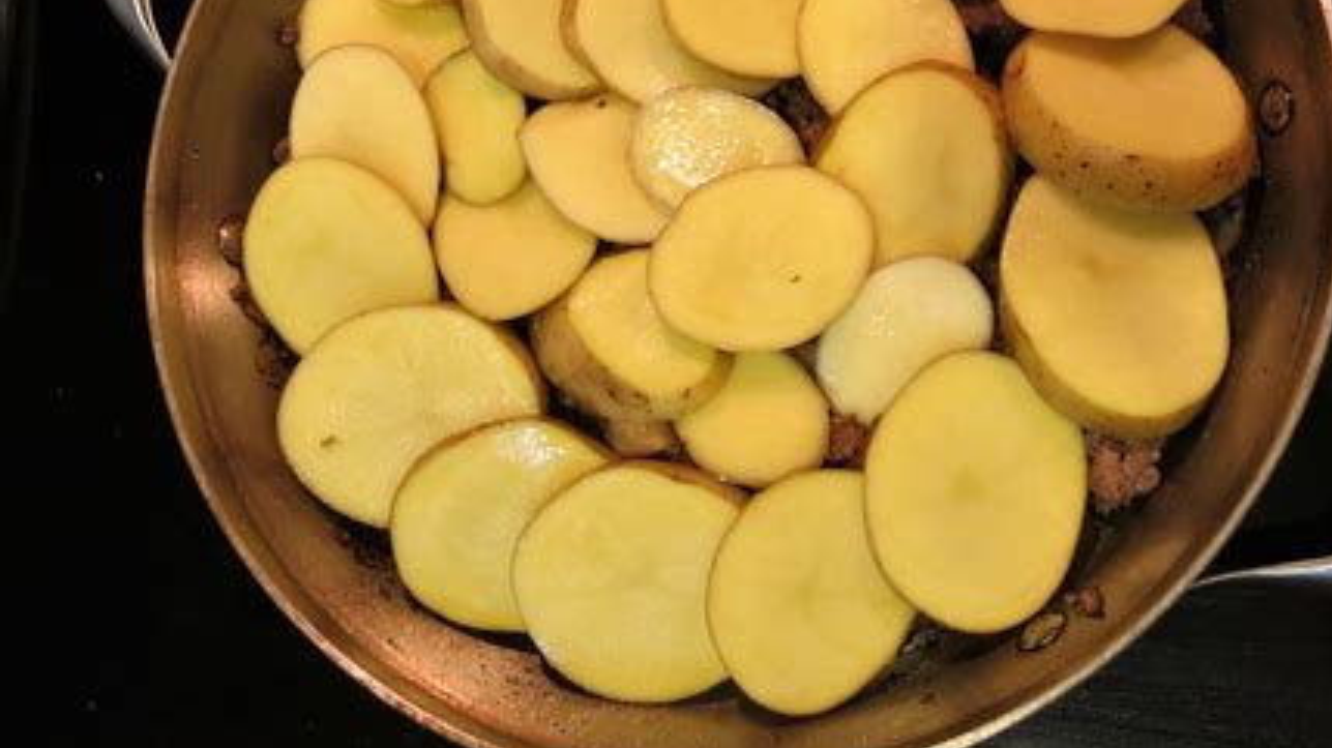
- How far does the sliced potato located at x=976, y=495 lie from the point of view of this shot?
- roughly 21.9 inches
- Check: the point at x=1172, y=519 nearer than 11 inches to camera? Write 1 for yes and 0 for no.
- 0
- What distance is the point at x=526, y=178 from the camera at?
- roughly 23.9 inches
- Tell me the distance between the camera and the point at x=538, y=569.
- roughly 22.4 inches
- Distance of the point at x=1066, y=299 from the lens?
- roughly 21.9 inches
